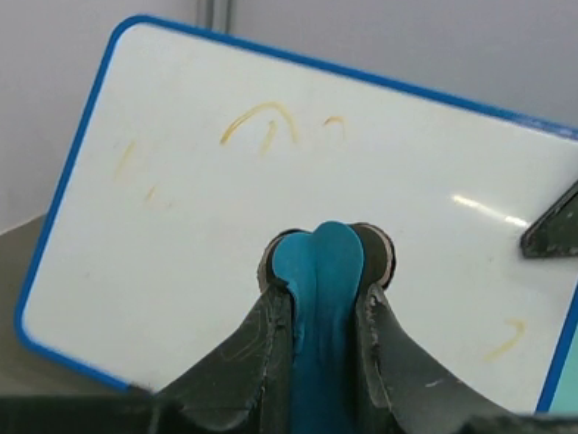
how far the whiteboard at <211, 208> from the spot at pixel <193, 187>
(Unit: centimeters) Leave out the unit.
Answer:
1.7
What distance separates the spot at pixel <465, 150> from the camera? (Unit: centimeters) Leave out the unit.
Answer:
29.9
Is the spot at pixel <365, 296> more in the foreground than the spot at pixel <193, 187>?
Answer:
yes
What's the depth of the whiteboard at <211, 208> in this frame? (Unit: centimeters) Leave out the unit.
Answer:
33.7
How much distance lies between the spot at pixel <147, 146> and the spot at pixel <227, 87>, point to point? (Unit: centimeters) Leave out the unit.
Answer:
6.1
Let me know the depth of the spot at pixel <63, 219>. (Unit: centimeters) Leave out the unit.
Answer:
37.0
